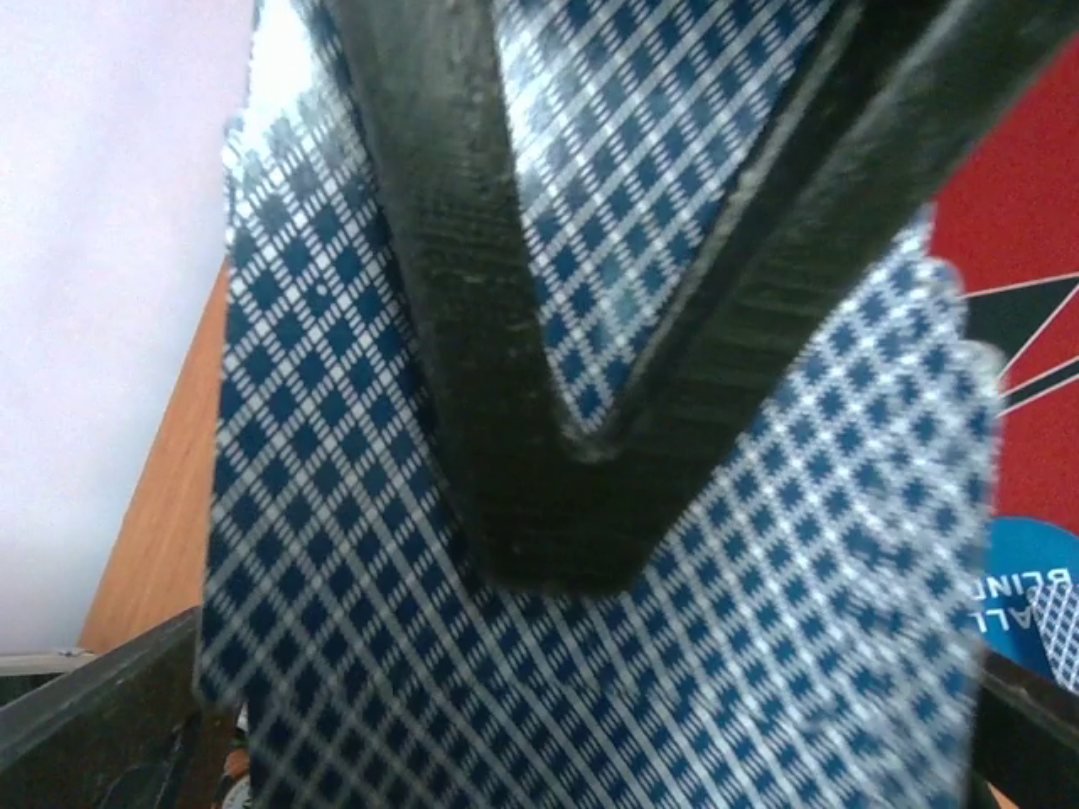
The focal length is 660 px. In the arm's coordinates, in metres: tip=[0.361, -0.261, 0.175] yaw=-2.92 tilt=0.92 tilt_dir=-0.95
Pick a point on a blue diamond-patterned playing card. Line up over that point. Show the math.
Blue diamond-patterned playing card: at (784, 661)
Where the gripper would land: (543, 648)
Offset right in the image ≈ 0.036 m
Offset up in the image ≈ -0.003 m
Image right, in the arm's axes = (cos(yaw), sin(yaw)) = (cos(-2.92), sin(-2.92)) = (-0.976, -0.220)
Image up, in the arm's axes = (-sin(yaw), cos(yaw)) = (0.220, -0.976)
Move = offset right · image right + offset up · image up = 0.036 · (-0.976, -0.220) + (-0.003) · (0.220, -0.976) = (-0.036, -0.005) m
Target = tip + move = (0.361, -0.261) + (-0.036, -0.005) = (0.325, -0.266) m
Distance to move = √((-0.036)² + (-0.005)²) = 0.036 m
Lined up before the move (within 0.02 m)? 0.036 ≥ 0.02, so no
